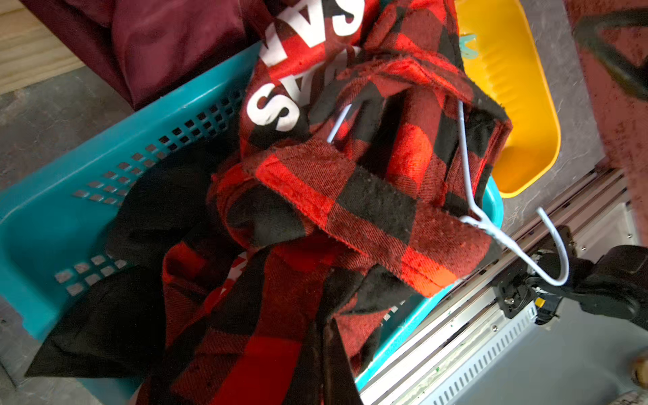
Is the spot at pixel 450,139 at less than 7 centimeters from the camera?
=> no
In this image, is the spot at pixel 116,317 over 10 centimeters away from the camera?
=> yes
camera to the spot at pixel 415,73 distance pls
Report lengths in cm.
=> about 13.9 centimeters
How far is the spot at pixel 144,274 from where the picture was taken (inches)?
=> about 6.5 inches
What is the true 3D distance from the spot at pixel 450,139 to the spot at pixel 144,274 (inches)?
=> about 9.0 inches
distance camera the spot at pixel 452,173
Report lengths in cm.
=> about 14.1 centimeters
